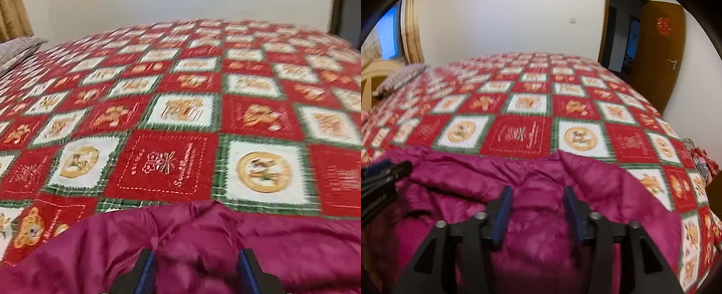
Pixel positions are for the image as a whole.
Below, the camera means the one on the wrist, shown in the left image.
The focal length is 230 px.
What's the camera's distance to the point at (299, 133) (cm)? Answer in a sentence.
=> The point at (299, 133) lies at roughly 24.0cm from the camera.
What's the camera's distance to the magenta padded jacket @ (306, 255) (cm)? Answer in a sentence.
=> The magenta padded jacket @ (306, 255) lies at roughly 11.3cm from the camera.
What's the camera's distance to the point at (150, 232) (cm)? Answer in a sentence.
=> The point at (150, 232) lies at roughly 14.1cm from the camera.
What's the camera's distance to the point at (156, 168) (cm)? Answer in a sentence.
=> The point at (156, 168) lies at roughly 21.5cm from the camera.
